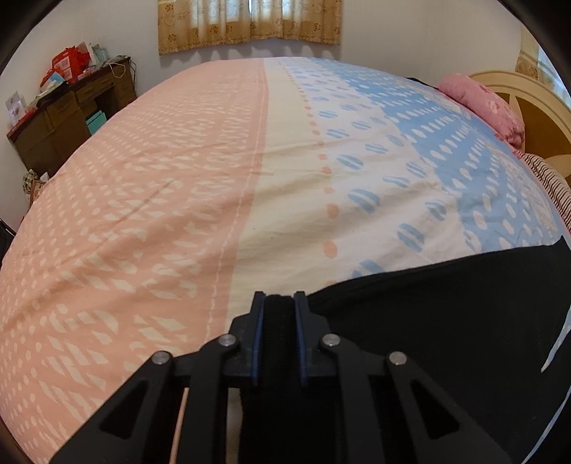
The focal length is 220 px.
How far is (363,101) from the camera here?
369mm

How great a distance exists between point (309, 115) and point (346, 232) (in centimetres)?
23.1

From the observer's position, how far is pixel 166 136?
24.3cm

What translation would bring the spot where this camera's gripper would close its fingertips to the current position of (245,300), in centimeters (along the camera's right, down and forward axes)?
(-2.0, -0.1, -0.5)

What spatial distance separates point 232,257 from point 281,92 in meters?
0.388

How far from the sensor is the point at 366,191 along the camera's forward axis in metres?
0.188

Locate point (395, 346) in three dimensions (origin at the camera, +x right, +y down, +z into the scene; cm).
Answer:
(7.2, 6.3, 10.9)

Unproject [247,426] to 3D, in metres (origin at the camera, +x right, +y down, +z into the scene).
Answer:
(-0.016, 0.092, 0.080)

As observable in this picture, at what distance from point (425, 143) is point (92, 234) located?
0.462m

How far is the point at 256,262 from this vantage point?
141mm

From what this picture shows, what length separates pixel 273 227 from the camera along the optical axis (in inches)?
6.22

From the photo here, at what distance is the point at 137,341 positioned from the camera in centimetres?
10.1

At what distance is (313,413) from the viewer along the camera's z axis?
84 mm

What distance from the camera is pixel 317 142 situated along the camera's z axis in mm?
237

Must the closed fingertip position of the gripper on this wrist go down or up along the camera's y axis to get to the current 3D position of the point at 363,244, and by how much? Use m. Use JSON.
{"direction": "up", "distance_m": 0.034}

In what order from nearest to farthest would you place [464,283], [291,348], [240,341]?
[240,341]
[291,348]
[464,283]

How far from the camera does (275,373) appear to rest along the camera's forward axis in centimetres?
9.4

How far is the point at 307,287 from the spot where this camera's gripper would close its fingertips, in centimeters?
2.0

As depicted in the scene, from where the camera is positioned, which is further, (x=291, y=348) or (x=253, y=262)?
(x=253, y=262)

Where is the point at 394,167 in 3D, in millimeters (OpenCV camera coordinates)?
(134, -88, 218)

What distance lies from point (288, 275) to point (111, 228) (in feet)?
0.493

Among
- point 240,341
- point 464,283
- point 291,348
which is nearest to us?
point 240,341

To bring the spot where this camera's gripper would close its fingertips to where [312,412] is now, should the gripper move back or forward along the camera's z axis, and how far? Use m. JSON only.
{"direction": "back", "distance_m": 0.046}

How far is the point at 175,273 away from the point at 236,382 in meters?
0.090

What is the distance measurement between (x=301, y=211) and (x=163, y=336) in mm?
132

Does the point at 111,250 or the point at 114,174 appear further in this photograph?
the point at 114,174
